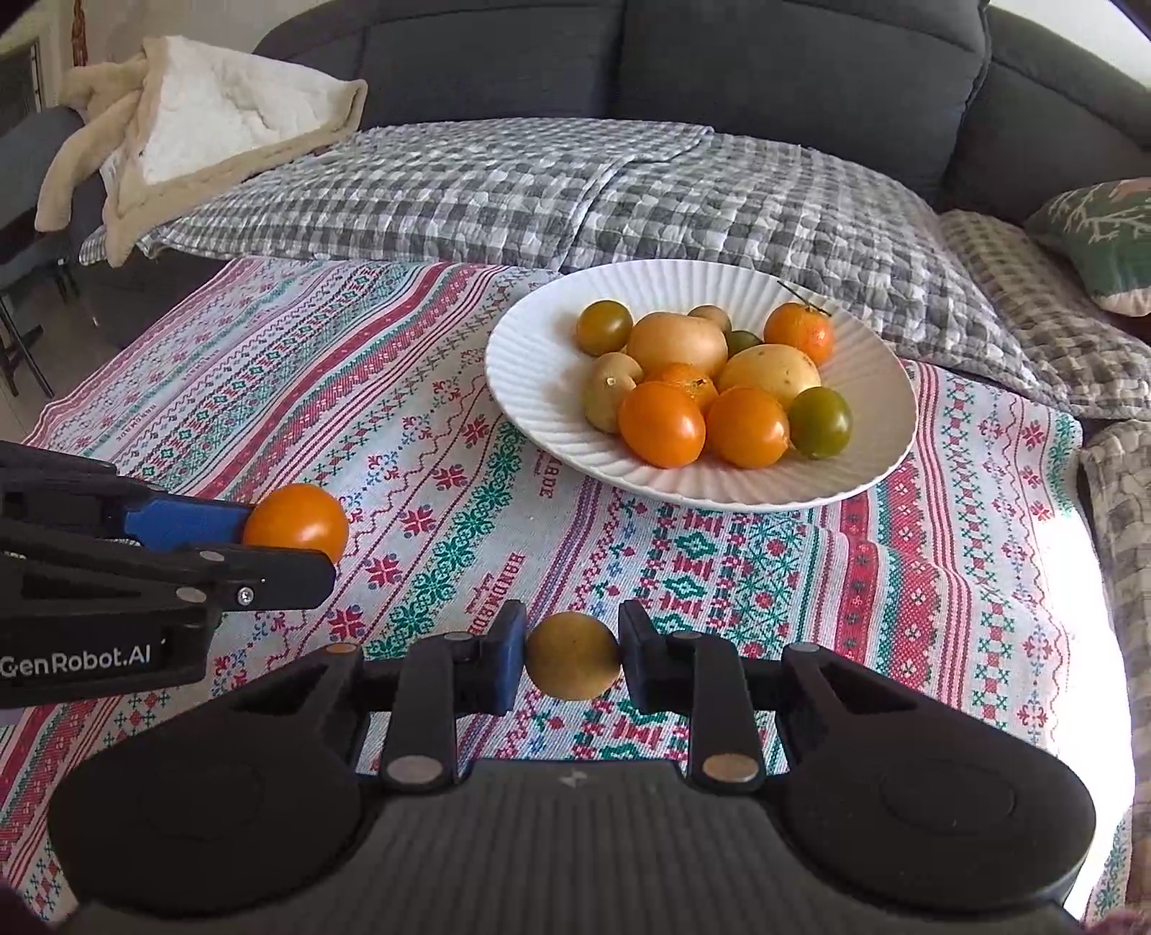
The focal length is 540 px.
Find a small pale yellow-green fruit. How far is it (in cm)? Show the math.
Position in the image: (569, 654)
Endpoints: (572, 611), (572, 700)
Apparent span = 700 - 611 = 89 px
Physical span ~ 2.2 cm
Depth = focal length * physical span / apparent span = 540 * 2.2 / 89 = 13.3 cm
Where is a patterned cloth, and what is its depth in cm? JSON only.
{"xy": [957, 579], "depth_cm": 18.0}
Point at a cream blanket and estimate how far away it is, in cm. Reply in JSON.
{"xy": [189, 118], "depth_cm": 73.2}
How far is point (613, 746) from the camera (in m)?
0.159
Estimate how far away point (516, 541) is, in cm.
22.1
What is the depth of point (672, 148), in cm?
53.7
